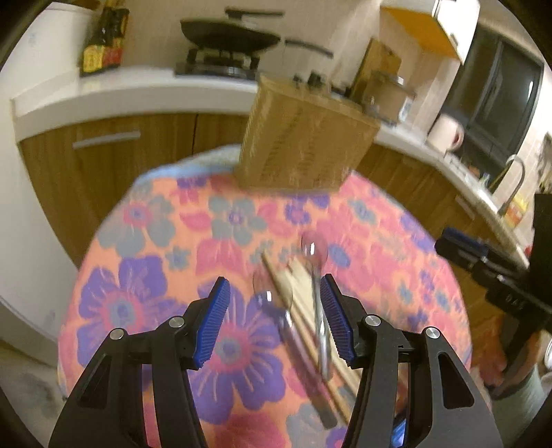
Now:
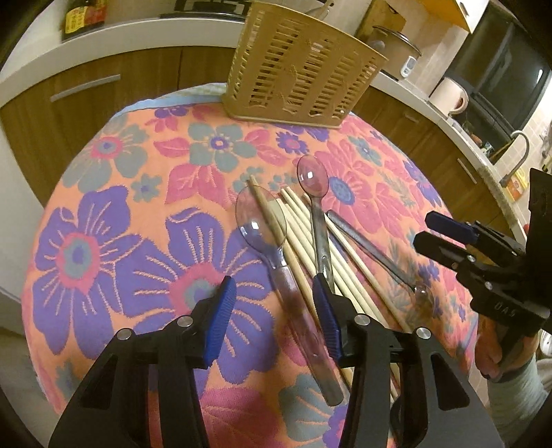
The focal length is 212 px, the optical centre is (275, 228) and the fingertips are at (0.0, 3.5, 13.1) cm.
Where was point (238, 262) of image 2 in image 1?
[255, 322]
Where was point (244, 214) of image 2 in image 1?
[259, 284]
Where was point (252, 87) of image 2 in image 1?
[263, 163]
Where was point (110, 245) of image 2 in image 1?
[151, 304]
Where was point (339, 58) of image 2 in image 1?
[338, 131]
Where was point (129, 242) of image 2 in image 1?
[167, 303]
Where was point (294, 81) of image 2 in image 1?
[299, 155]
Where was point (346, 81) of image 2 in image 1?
[344, 150]
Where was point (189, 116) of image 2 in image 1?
[208, 188]
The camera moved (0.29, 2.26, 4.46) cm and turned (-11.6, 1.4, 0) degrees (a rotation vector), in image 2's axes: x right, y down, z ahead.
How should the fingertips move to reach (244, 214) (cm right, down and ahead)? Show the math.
Same point in image 1: (259, 284)
Lens distortion: small
With the camera's turn undone = (259, 284) rotated by (11.6, -1.4, 0) degrees = (254, 240)
Disparity in y = 240 - 214 = 26 px
Pixels from centre = 240 - 228 = 12 px
Depth = (focal length * move down - pixels from centre * move ahead) / disparity = (212 * 2.26 - 12 * 4.46) / 26 = (479.12 - 53.52) / 26 = 425.6 / 26 = 16.4 cm
Right of the camera = (x - centre x) * depth / focal length = (244 - 275) * 16.4 / 212 = -2.4 cm
Down from the camera = (y - centre y) * depth / focal length = (214 - 228) * 16.4 / 212 = -1.1 cm
From the fingertips = (right, down, depth) - fingertips = (-2.4, -1.1, 16.4) - (0.0, 3.5, 13.1) = (-2.4, -4.6, 3.3) cm
Between the fingers? no
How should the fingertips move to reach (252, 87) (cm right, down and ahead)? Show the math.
Same point in image 1: (263, 163)
Lens distortion: too large to triangulate
Estimated depth ~ 19.5 cm
Right of the camera ~ -2.6 cm
Down from the camera ~ -15.6 cm
From the fingertips = (right, down, depth) - fingertips = (-2.6, -15.6, 19.5) - (0.0, 3.5, 13.1) = (-2.6, -19.1, 6.4) cm
Between the fingers? no
